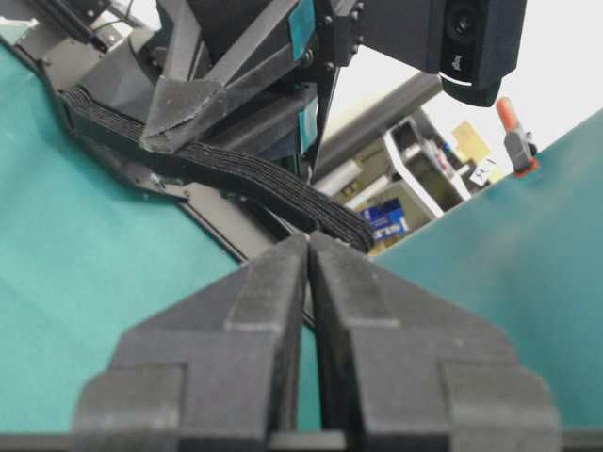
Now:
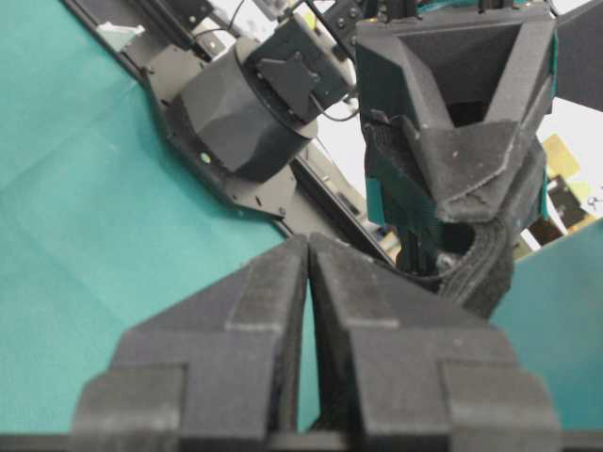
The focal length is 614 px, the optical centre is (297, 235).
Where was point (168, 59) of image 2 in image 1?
[65, 51]
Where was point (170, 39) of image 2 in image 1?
[68, 33]
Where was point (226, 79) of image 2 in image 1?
[122, 68]
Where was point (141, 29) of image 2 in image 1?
[35, 23]
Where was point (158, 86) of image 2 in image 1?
[55, 77]
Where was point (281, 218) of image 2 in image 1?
[186, 201]
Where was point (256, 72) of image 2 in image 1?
[151, 61]
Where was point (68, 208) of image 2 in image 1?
out of view
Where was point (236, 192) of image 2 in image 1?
[138, 176]
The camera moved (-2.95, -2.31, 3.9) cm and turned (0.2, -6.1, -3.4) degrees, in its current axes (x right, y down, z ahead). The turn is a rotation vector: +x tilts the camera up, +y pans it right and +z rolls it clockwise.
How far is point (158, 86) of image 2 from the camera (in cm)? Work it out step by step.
In image 1: (55, 77)
Lens distortion: small
Without the rotation = (55, 77) rotated by (-0.2, 6.1, 3.4) degrees = (137, 73)
Shift in x = 137 - 158 = -21 px
Pixels from centre = 137 - 297 = -160 px
Depth = (focal length * move right - pixels from centre * move ahead) / shift = (614 * (-2.95) - (-160) * 3.9) / (-21) = (-1811.3 - (-624)) / (-21) = -1187.3 / (-21) = 56.5 cm
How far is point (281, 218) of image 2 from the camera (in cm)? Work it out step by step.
In image 1: (186, 201)
Lens distortion: small
Without the rotation = (186, 201) rotated by (-0.2, 6.1, 3.4) degrees = (255, 199)
Shift in x = 255 - 281 = -26 px
Pixels from centre = 255 - 297 = -42 px
Depth = (focal length * move right - pixels from centre * move ahead) / shift = (614 * (-2.95) - (-42) * 3.9) / (-26) = (-1811.3 - (-163.8)) / (-26) = -1647.5 / (-26) = 63.4 cm
